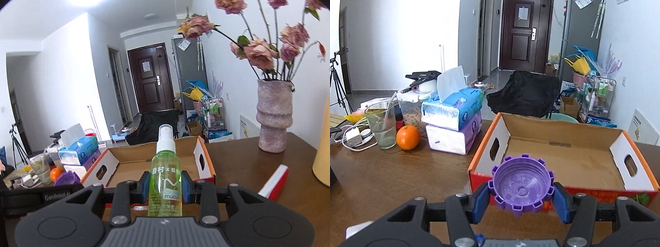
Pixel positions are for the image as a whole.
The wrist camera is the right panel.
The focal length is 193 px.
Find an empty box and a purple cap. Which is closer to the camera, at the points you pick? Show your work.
Empty box: pixel (599, 132), depth: about 46.9 cm
Purple cap: pixel (521, 185), depth: about 15.8 cm
Compare the depths: 15.8 < 46.9
Answer: purple cap
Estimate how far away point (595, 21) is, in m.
2.312
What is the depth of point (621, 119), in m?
1.616
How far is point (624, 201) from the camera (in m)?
0.089
